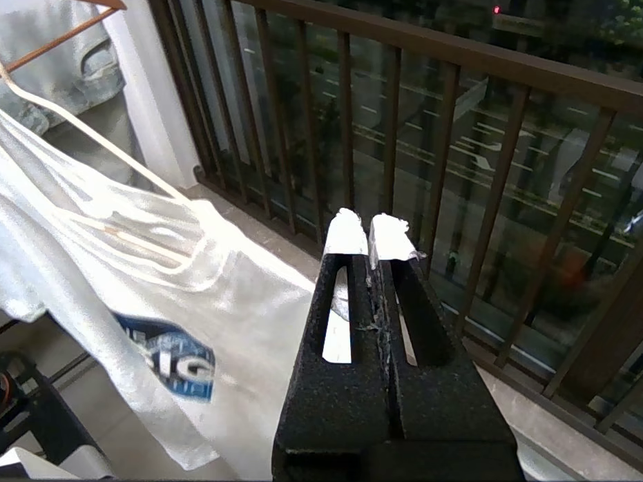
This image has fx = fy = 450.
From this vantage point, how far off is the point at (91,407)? around 1.401 meters
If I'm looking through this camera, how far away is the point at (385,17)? around 0.810 meters
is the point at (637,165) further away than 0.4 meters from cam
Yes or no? yes
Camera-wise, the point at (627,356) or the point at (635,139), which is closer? the point at (635,139)
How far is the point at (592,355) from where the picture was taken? around 0.912 meters
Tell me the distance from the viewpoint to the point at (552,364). around 1.051 meters
